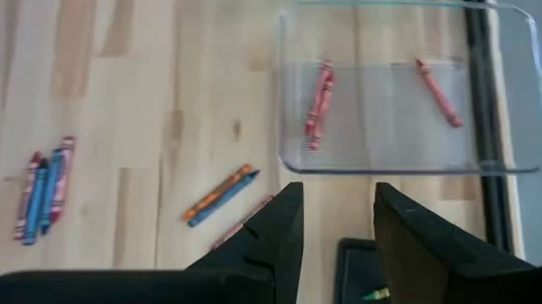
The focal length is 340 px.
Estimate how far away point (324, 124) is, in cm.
38.4
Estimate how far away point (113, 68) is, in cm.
38.4
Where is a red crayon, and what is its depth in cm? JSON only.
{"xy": [445, 105], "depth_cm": 38.9}
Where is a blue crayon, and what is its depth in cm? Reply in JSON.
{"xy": [40, 173], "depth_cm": 35.4}
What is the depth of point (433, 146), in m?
0.386
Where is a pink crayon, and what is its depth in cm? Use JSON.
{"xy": [68, 145], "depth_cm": 36.2}
